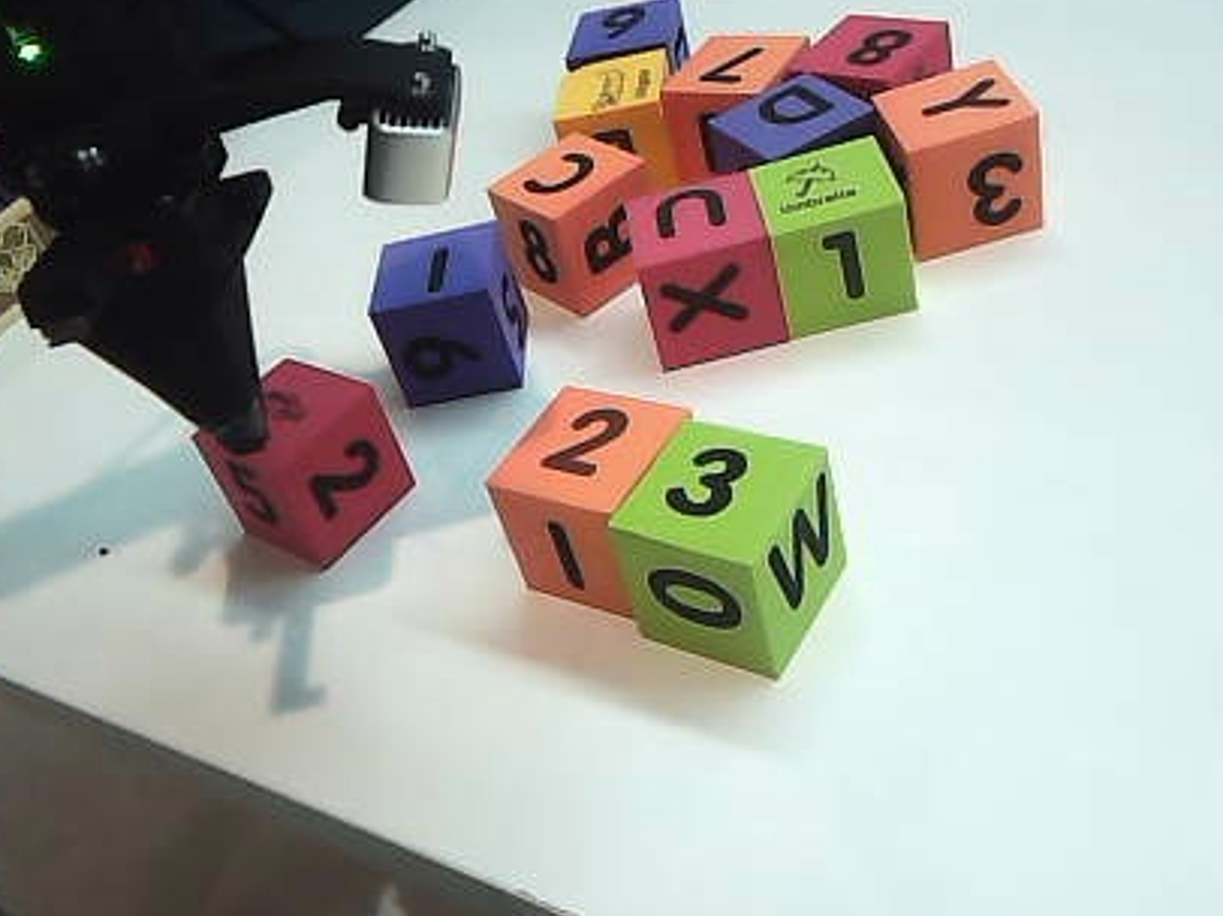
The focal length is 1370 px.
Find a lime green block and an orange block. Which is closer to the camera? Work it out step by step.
Lime green block: pixel (727, 534), depth ≈ 38.9 cm
Orange block: pixel (585, 453), depth ≈ 43.3 cm
Compare the depths: 38.9 < 43.3
Closer: lime green block
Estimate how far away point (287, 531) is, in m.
0.502
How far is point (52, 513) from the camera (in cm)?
57.7
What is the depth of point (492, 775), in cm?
41.1
